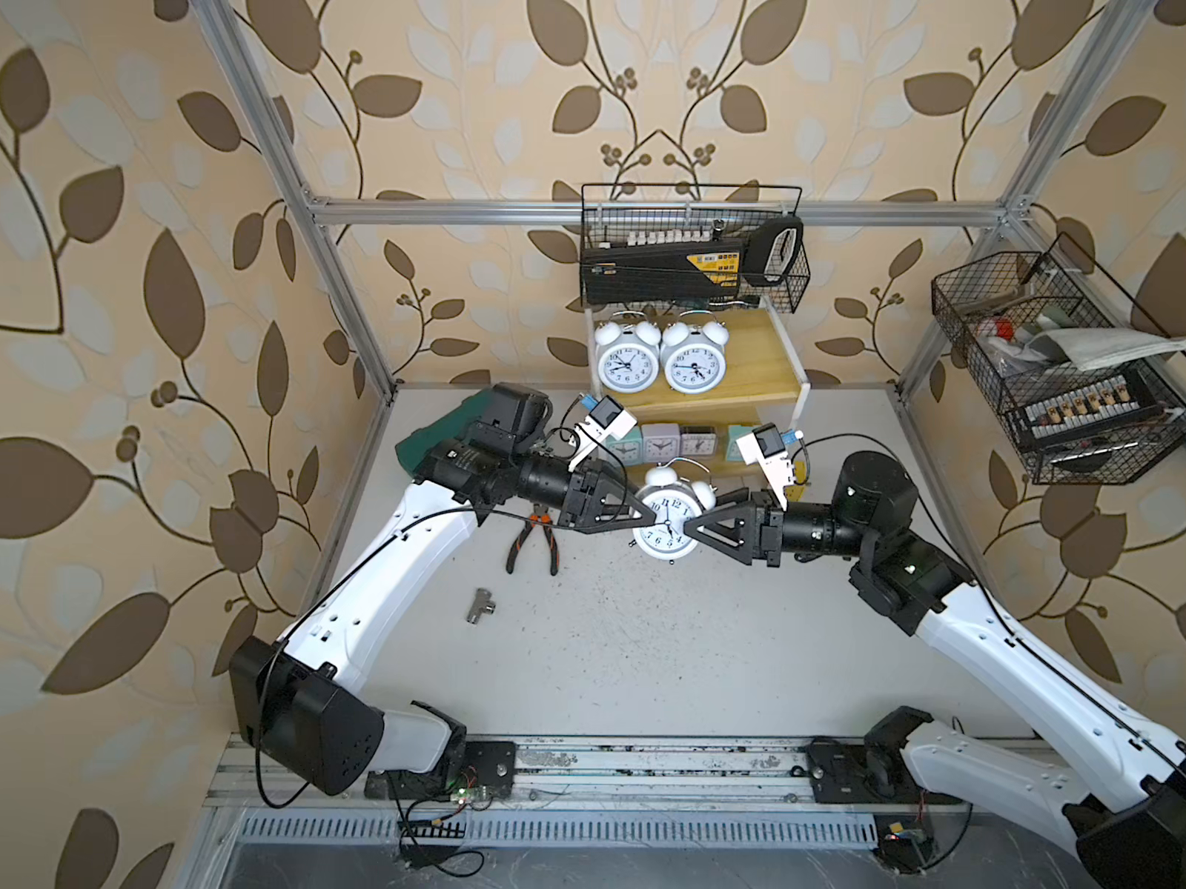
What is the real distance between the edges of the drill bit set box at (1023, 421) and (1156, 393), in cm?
13.1
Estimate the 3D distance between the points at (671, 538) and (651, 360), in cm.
23.7
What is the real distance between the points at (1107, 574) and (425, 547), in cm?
91.3
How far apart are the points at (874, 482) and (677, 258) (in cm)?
47.5
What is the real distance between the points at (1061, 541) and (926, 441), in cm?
37.5
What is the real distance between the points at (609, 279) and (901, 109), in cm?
50.9
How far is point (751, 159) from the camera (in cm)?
88.3
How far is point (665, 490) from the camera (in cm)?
61.1
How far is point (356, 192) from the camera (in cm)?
93.0
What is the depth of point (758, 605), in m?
0.911
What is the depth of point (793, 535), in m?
0.582
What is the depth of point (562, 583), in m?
0.940
